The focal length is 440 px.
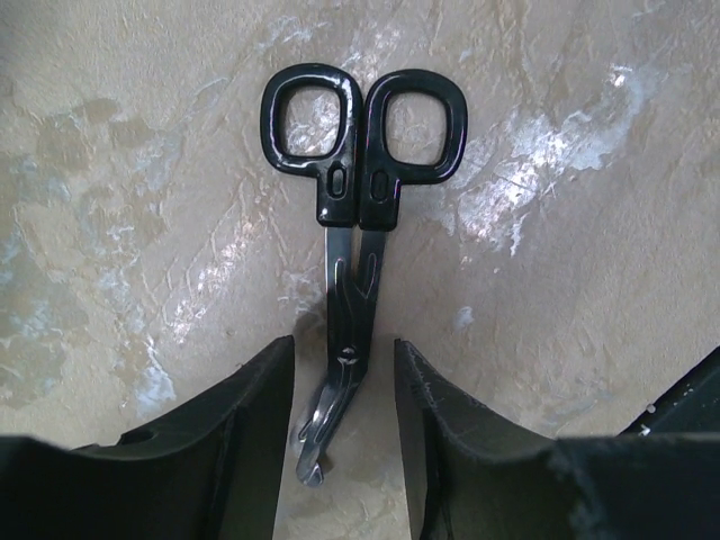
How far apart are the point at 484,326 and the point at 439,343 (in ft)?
0.05

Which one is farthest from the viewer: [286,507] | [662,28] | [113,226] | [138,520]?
[286,507]

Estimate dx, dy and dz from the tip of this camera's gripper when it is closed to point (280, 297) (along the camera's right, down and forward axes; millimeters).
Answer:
(-22, -16, 2)

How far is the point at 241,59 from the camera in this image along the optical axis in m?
0.13

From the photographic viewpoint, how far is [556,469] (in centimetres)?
3.2

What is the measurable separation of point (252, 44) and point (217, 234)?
6.0 centimetres

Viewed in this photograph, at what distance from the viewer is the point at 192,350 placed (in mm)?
158

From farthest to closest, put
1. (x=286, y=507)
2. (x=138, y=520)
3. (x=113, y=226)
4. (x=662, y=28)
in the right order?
(x=286, y=507)
(x=113, y=226)
(x=662, y=28)
(x=138, y=520)

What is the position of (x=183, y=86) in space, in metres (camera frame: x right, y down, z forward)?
(-0.057, -0.059, 0.136)

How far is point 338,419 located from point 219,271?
6.7 centimetres

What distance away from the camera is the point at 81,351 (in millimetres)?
162

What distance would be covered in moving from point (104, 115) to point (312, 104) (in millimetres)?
68

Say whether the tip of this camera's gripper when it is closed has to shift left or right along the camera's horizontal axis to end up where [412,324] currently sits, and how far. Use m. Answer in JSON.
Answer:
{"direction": "right", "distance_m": 0.023}

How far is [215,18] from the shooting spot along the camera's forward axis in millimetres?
130

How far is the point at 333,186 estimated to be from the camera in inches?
5.42

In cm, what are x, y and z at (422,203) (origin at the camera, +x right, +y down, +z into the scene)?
(1.7, -2.2, 13.9)

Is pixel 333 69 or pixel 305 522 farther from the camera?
pixel 305 522

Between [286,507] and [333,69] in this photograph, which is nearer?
[333,69]

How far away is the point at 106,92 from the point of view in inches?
5.44

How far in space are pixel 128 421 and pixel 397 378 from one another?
11.0 centimetres

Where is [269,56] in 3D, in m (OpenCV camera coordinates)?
(-0.030, -0.066, 0.132)

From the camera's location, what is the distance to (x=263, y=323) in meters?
0.15

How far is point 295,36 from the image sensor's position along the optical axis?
130 mm

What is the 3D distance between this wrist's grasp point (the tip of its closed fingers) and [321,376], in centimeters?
1.7

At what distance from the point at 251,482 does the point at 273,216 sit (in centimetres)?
8.3

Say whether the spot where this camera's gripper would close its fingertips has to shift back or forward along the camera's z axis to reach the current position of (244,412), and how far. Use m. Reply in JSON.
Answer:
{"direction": "back", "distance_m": 0.064}

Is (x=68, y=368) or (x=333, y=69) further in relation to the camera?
(x=68, y=368)
